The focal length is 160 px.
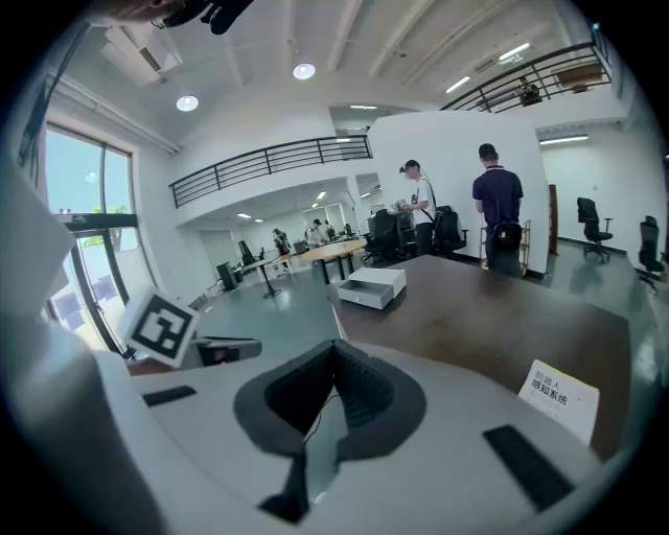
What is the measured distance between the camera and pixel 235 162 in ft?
10.69

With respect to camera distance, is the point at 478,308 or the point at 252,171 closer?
the point at 478,308

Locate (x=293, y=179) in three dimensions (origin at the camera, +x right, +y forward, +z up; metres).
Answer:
(-1.053, 3.621, 2.235)

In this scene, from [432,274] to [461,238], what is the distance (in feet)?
6.97

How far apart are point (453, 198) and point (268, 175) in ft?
13.37

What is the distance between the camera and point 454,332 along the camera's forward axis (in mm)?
364

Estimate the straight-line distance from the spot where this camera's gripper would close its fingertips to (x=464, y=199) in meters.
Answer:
2.93

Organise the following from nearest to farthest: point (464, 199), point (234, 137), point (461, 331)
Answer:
point (461, 331) → point (464, 199) → point (234, 137)

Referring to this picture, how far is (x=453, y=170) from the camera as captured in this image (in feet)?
6.33

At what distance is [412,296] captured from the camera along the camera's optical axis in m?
0.61

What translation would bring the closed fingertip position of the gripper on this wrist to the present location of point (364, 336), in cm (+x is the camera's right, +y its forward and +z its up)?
(9.8, 36.1, -16.2)

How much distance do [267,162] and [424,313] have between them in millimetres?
4546

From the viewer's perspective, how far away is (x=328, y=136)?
135.35 inches

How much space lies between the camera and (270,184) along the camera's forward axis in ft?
11.74

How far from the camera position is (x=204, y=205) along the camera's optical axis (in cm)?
342.8

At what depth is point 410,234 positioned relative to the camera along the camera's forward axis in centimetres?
262.5

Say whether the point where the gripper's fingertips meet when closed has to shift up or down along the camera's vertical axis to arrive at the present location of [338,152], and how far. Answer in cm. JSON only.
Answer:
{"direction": "up", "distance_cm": 309.1}

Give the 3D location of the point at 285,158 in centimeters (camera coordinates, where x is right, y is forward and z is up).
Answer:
(-125.0, 347.2, 279.0)

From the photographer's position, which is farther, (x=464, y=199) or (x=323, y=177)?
(x=323, y=177)

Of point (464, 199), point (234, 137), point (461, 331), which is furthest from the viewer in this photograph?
point (234, 137)

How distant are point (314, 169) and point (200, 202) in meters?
3.24

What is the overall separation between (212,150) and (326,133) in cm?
307.7

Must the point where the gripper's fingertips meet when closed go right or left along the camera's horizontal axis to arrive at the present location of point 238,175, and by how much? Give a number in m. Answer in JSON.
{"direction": "left", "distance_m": 2.474}

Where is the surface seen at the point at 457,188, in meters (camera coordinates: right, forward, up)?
(1.931, 1.991, 1.257)

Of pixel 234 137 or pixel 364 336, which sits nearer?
pixel 364 336

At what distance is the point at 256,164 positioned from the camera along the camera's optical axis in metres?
3.39

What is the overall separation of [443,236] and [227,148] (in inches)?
209.17
